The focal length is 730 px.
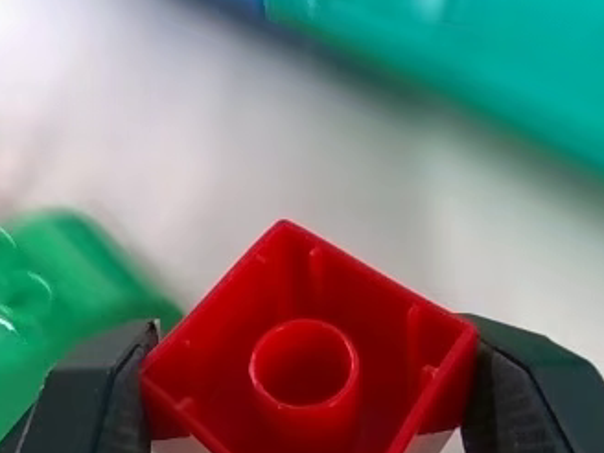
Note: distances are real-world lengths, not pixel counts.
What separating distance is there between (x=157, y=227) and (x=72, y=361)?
0.299 feet

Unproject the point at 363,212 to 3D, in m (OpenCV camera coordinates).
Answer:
(0.014, -0.003, 0.167)

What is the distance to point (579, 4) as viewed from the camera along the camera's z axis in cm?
12.7

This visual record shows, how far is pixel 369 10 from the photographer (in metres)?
0.151

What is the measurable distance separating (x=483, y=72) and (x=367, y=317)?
0.063 meters

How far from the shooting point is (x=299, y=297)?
3.85 inches

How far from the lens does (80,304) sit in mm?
125

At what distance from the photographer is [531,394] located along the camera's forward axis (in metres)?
0.072

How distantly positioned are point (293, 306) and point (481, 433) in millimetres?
29

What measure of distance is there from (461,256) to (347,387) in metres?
0.080

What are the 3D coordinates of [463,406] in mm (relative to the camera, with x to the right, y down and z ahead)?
(20, 22, 90)

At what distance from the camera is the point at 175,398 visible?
0.086 m

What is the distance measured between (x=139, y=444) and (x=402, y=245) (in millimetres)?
90

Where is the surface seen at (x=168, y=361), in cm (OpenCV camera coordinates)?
(-1.6, 1.6, 8.4)

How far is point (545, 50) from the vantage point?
0.129 m

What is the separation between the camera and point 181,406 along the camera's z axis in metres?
0.082

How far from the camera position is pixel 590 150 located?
0.127m

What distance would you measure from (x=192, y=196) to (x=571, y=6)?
0.092 meters
